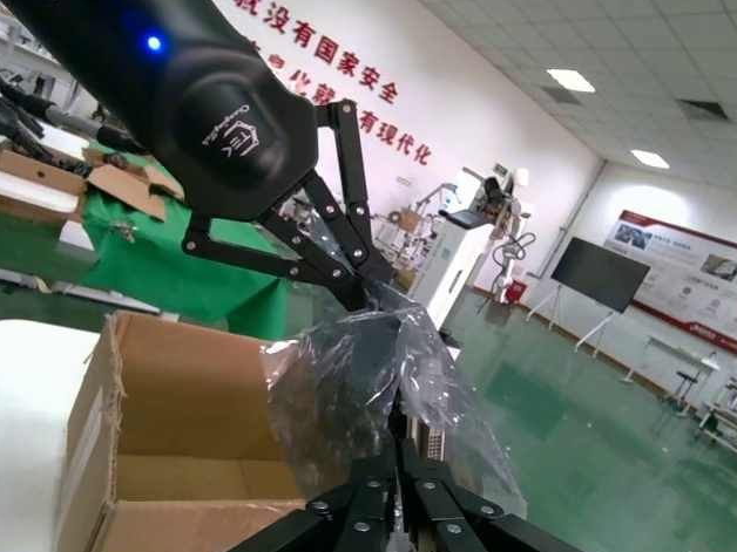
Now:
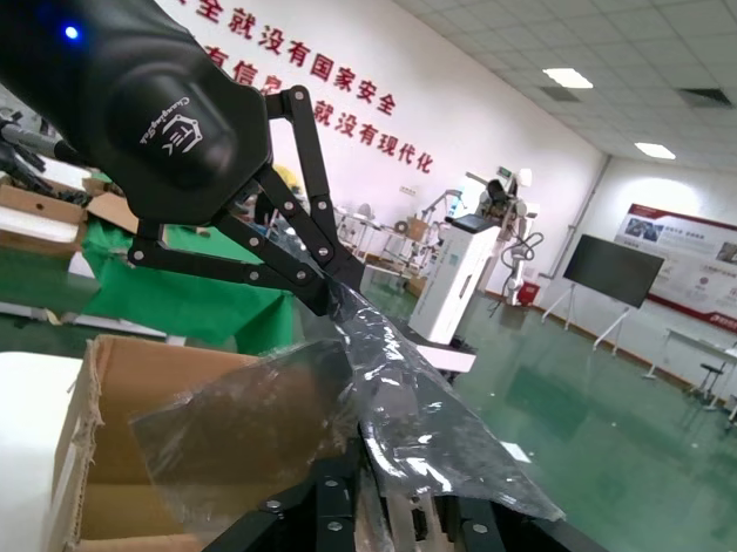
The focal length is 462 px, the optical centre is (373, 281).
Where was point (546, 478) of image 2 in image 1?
[520, 473]
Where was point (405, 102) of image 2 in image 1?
[407, 92]
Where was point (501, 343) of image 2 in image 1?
[486, 339]
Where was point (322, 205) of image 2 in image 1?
[360, 211]
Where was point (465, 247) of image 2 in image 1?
[458, 243]
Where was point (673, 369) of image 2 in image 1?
[649, 375]
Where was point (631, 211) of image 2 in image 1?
[622, 217]
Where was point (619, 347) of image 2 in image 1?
[599, 350]
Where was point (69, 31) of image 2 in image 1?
[152, 41]
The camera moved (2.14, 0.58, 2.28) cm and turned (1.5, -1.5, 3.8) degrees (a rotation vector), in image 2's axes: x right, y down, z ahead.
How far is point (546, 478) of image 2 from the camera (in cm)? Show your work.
Match in image 1: (520, 473)
Lens distortion: small
Corrected for the turn = (520, 473) rotated by (-1.5, 1.5, -3.8) degrees = (548, 478)
Disparity in x = 548 - 546 = 2 px, too small to triangulate
Depth by eye: about 247.4 cm
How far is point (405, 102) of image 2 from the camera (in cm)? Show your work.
Match in image 1: (407, 92)
Lens distortion: small
Corrected for the turn = (407, 92) rotated by (-1.5, 1.5, -3.8) degrees = (407, 103)
Disparity in x = 407 - 405 = 2 px, too small to triangulate
Depth by eye: about 627.2 cm
